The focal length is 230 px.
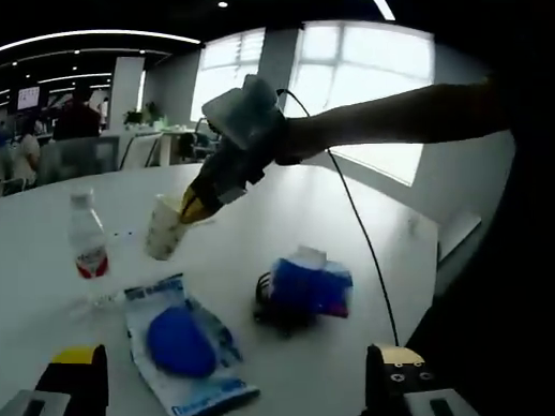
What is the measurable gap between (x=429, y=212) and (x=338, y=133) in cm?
190.3

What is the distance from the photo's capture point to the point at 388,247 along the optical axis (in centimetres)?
63.2

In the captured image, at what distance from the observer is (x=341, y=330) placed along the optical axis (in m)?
0.310

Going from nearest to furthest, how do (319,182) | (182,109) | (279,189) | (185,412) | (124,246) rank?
1. (185,412)
2. (124,246)
3. (279,189)
4. (319,182)
5. (182,109)

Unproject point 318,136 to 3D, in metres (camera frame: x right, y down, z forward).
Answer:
(0.054, -0.092, 0.280)

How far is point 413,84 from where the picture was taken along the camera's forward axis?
5.162 ft

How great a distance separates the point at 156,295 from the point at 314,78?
2.657 metres

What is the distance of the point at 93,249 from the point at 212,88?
3948 millimetres

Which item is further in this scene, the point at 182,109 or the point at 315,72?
the point at 182,109

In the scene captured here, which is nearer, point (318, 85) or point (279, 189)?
point (279, 189)

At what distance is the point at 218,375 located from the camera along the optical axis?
201 millimetres

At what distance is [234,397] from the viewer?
0.178m

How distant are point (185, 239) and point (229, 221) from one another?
0.134 metres

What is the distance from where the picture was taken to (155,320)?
9.42 inches

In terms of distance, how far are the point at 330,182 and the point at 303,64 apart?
6.613 feet

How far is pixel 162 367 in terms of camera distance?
18.5 centimetres

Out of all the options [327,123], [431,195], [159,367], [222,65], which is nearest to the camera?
[159,367]

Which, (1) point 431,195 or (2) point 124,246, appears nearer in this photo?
(2) point 124,246

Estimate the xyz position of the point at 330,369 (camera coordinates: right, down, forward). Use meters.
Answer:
(0.079, 0.210, 0.243)

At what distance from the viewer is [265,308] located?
32.6cm

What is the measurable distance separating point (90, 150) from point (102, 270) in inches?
38.07

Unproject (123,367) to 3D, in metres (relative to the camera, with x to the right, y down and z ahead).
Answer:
(-0.181, 0.187, 0.175)

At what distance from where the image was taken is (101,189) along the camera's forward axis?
23.83 inches
